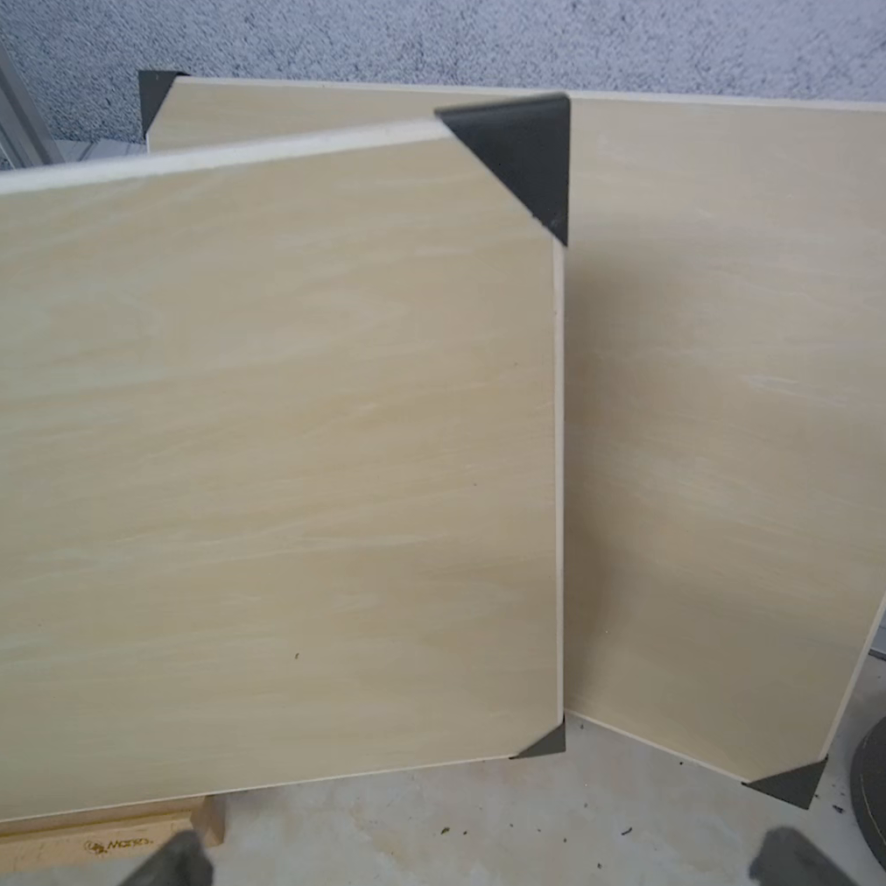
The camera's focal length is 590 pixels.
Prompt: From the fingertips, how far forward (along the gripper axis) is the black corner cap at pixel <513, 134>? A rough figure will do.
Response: The black corner cap at pixel <513, 134> is 9 cm ahead.

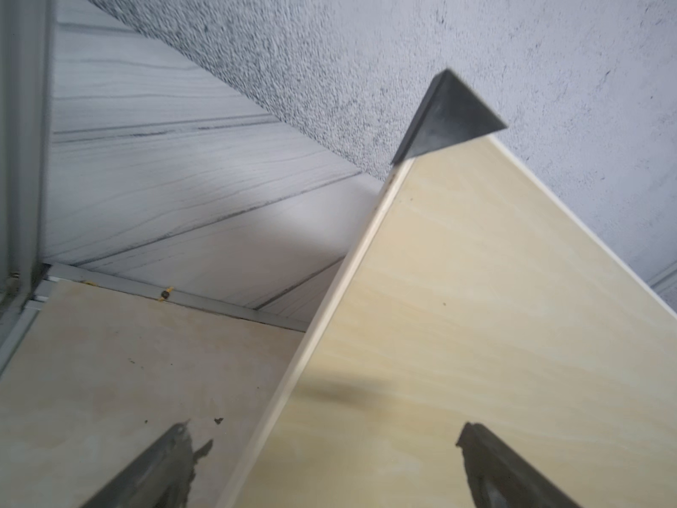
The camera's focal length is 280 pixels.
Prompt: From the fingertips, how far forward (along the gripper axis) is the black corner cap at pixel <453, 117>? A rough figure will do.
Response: The black corner cap at pixel <453, 117> is 5 cm ahead.

